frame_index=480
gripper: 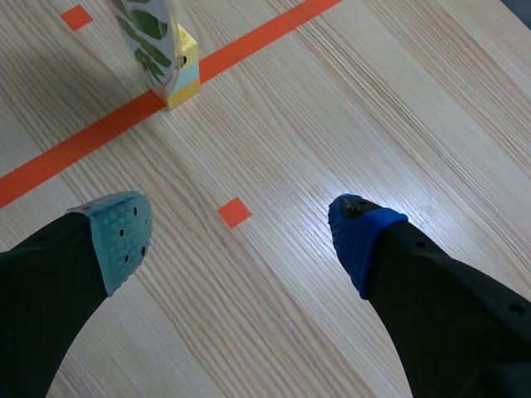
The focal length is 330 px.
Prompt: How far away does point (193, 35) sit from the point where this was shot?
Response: 29 cm.

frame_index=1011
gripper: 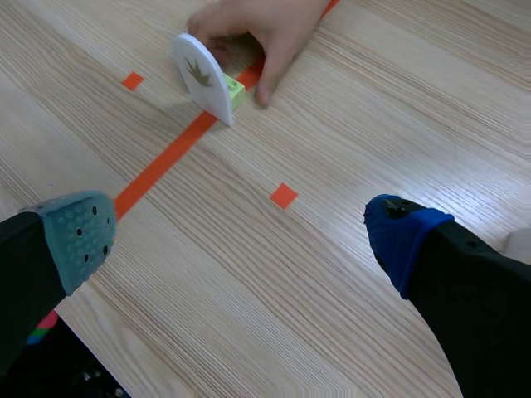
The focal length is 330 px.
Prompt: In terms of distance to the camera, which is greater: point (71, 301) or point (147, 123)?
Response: Point (147, 123).

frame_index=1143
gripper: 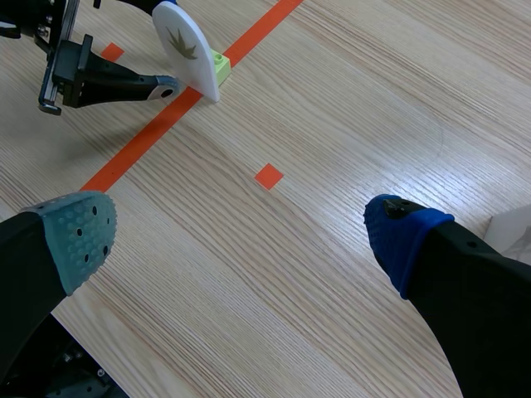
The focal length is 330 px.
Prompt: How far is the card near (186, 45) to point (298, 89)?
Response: 12 cm.

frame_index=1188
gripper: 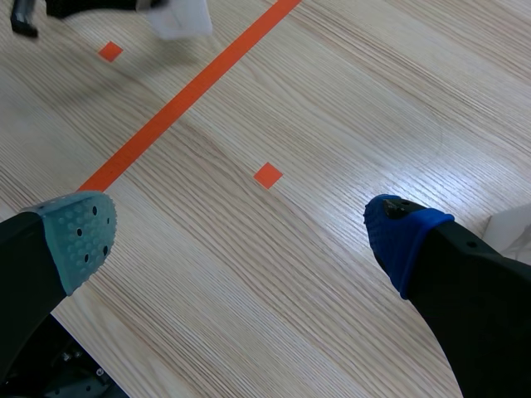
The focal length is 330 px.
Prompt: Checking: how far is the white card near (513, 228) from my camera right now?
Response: 26 cm.

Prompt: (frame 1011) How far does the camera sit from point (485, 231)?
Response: 29 cm.

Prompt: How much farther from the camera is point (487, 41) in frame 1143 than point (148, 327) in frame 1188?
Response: 8 cm.

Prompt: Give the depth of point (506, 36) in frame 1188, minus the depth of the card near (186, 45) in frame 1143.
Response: 8 cm.

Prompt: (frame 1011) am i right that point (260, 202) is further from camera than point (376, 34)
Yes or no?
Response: No.

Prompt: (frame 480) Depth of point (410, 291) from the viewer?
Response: 9 cm.

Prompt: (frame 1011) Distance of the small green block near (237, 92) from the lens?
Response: 32 cm.

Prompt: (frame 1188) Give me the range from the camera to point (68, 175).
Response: 30 cm.

